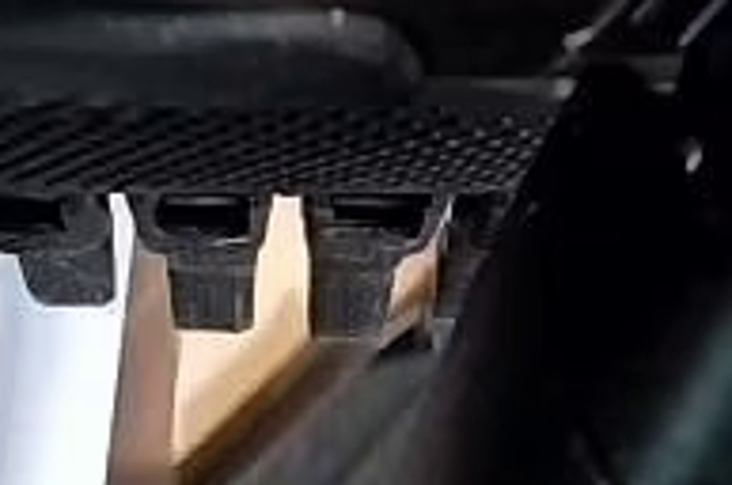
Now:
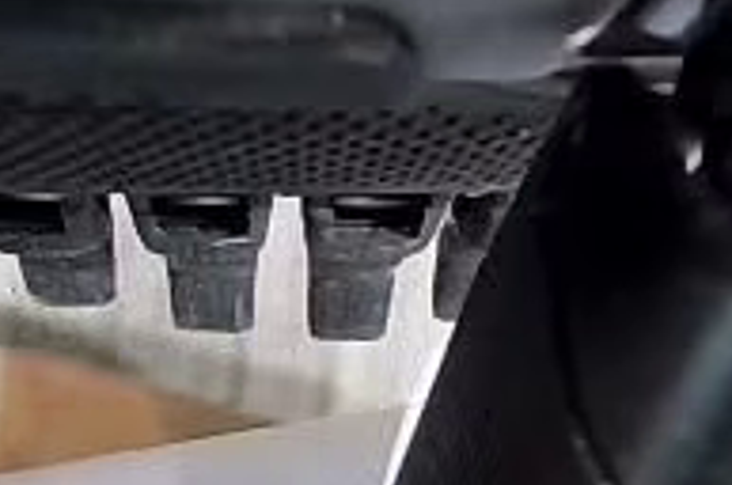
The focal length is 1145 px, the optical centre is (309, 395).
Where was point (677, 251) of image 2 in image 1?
on the gripper
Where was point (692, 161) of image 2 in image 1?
on the gripper
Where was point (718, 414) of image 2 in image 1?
on the gripper
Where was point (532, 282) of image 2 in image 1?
on the gripper
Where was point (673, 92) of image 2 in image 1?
on the gripper
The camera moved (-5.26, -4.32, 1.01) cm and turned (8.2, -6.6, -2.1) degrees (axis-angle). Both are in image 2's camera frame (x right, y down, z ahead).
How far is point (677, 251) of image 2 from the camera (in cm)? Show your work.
Same point in image 1: it moves with the camera, so can't triangulate
Estimated depth ~ 6.1 cm
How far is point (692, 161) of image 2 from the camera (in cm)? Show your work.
Same point in image 1: it moves with the camera, so can't triangulate
Estimated depth ~ 6.2 cm
